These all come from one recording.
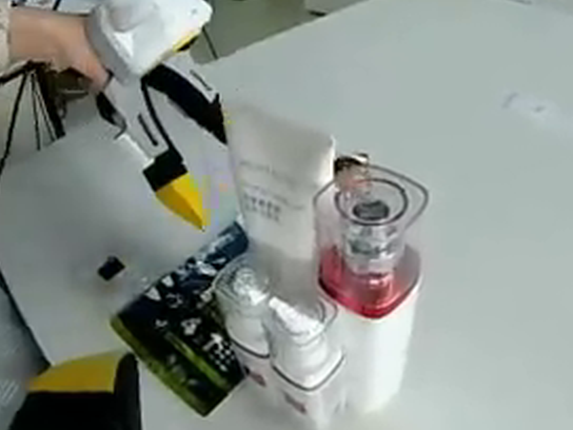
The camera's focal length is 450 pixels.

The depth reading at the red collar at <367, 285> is 18 cm.
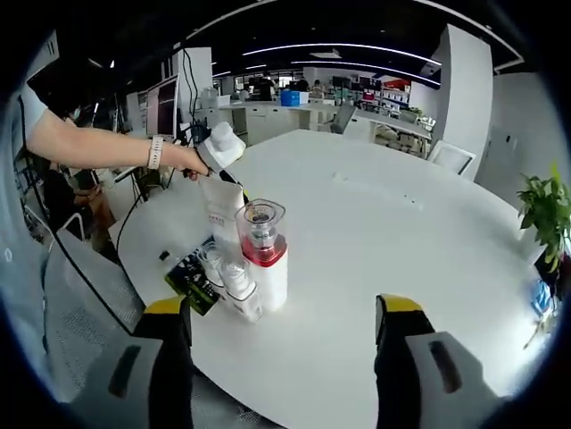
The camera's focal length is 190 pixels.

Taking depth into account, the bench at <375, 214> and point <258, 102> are 354 cm apart.
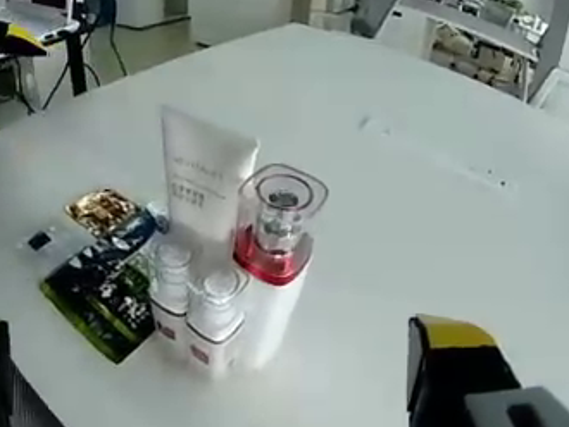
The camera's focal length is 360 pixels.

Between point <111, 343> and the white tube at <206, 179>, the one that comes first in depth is the white tube at <206, 179>.
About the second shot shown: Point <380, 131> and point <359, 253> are 416 cm apart.
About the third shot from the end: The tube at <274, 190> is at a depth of 19 cm.
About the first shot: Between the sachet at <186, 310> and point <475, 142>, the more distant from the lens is point <475, 142>.
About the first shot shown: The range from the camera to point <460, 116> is 50 cm.
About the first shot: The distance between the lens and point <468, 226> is 36 cm.
